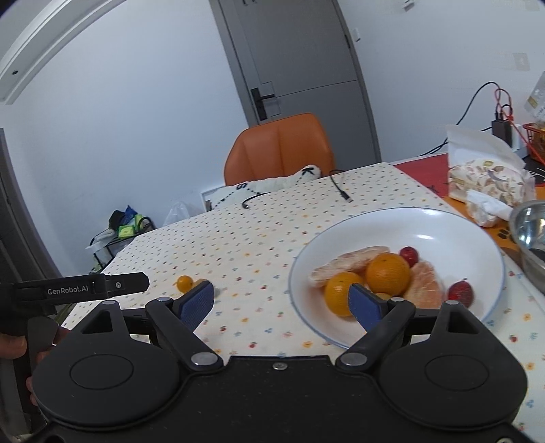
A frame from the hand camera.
Relative to the camera, pixel (187, 25) sits at a depth of 1314 millimeters.
In camera coordinates, the white plate located at (422, 234) has a depth of 258 millimeters.
In this image, the depth of pixel (190, 302) is roughly 98 millimeters.
Measured from the camera, pixel (254, 207) is 563 millimeters away.
Pixel (350, 203) sits 433 millimeters from the camera.
Between pixel (86, 271) and pixel (224, 196), the object deeper in the scene is pixel (86, 271).
The photo places pixel (328, 128) at a depth of 1692 millimeters.
